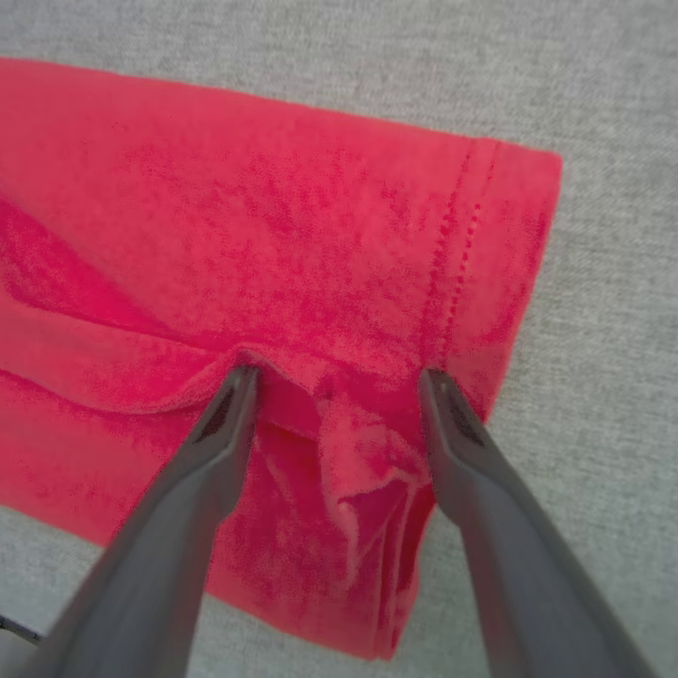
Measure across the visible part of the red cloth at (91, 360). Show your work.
True size ≈ 12.3 cm
Edges: (61, 527), (144, 79)
Apparent size = sqrt((144 - 61)^2 + (527 - 79)^2) = 456 px
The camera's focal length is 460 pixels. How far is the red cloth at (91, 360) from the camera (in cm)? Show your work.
Depth = focal length * true size / apparent size = 460 * 12.3 / 456 = 12.4 cm
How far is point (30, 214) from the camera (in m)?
0.121
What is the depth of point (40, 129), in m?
0.120
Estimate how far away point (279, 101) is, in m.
0.108
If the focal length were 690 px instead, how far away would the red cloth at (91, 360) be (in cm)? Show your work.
Depth = focal length * true size / apparent size = 690 * 12.3 / 456 = 18.6 cm
